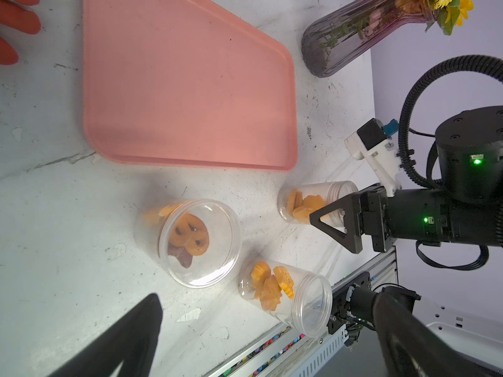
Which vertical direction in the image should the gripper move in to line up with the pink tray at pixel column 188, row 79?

up

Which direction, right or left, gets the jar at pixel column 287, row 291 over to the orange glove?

left

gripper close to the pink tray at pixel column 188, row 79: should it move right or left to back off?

right

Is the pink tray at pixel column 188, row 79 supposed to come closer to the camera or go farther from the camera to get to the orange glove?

closer

